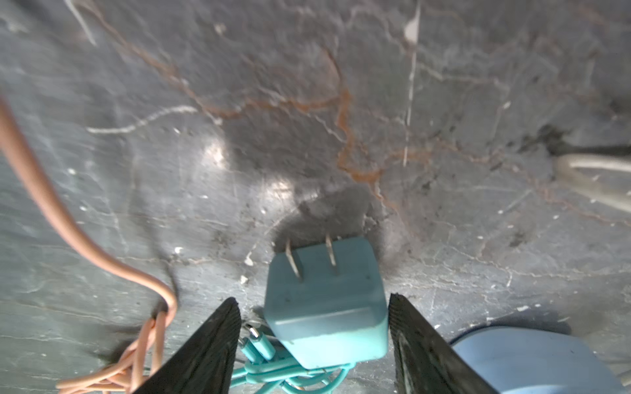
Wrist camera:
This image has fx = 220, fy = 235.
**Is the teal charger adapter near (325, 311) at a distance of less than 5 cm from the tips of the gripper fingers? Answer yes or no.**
yes

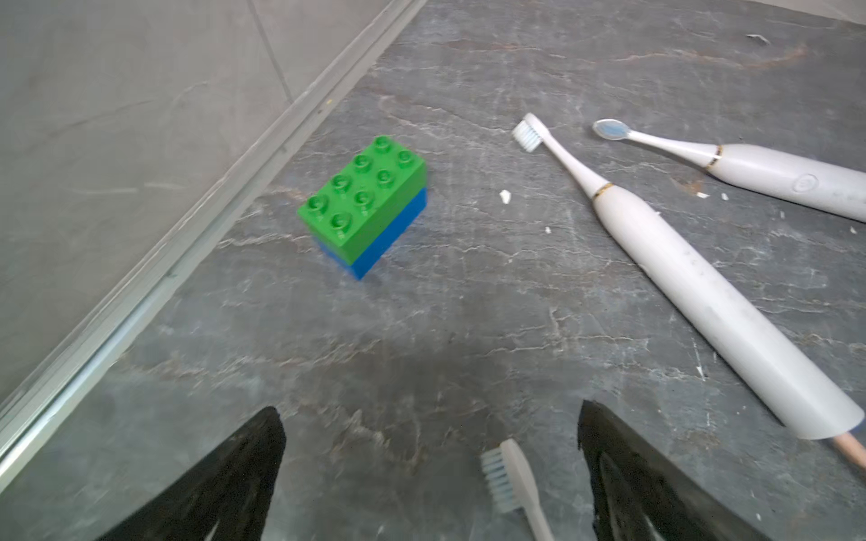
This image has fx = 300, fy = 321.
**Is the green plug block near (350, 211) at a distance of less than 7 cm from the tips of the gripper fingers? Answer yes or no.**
no

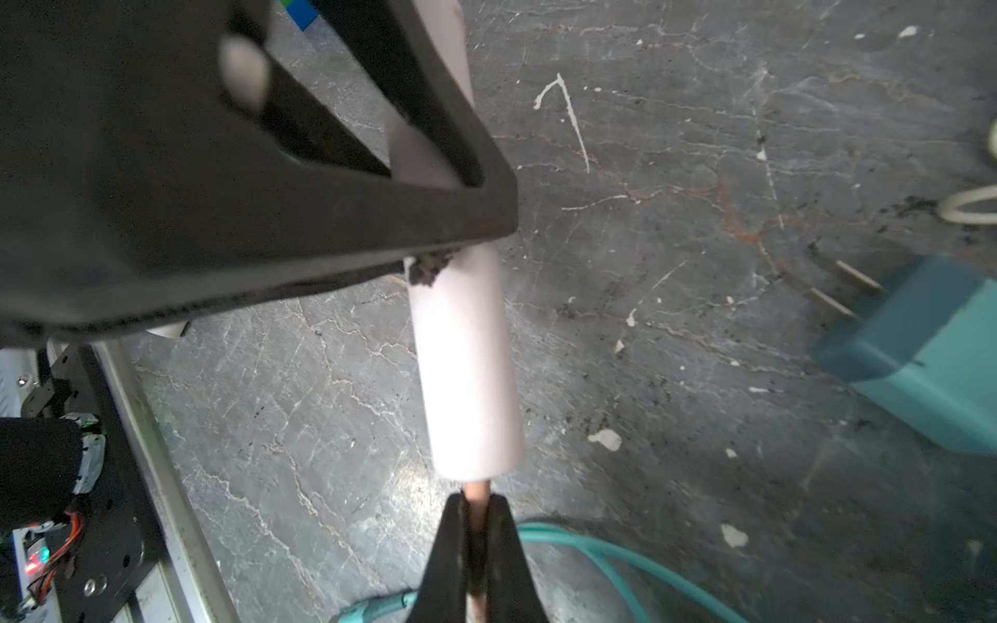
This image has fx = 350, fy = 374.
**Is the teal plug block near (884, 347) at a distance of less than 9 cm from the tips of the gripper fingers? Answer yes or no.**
no

